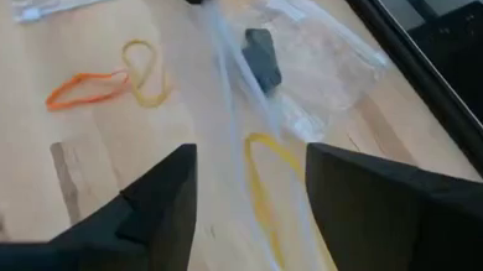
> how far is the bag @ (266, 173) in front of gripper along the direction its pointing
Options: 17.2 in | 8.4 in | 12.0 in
8.4 in
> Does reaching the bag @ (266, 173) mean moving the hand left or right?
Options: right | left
right
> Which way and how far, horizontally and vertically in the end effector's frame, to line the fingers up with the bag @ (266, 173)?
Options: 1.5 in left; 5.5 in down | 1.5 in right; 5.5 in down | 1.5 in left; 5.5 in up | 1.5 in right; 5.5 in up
1.5 in right; 5.5 in down
